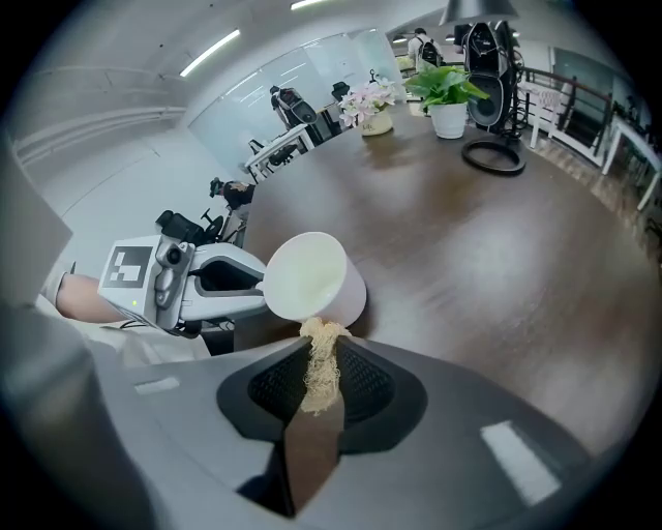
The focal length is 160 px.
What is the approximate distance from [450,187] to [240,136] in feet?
14.325

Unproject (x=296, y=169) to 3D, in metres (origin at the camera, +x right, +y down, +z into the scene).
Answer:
(-0.131, -0.371, 0.581)

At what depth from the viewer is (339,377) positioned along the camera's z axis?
99 mm

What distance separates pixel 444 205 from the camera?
205 mm

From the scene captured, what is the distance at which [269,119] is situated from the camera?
8.679ft

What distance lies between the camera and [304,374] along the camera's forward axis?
95 millimetres

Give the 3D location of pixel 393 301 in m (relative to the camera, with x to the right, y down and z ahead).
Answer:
(0.076, 0.049, 0.172)

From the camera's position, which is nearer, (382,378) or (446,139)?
(382,378)

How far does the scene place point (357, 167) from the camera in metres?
0.378

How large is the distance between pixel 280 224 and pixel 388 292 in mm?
306

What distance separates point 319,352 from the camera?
0.100 meters

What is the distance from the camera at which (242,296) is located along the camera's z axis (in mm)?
142

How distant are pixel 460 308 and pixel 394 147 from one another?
43.6 cm

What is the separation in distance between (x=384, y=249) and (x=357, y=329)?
11.3 cm

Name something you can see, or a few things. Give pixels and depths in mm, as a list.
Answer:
- tan scrubber [318,357]: 100 mm

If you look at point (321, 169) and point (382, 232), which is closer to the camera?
point (382, 232)

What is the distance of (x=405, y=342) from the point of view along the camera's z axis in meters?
0.143
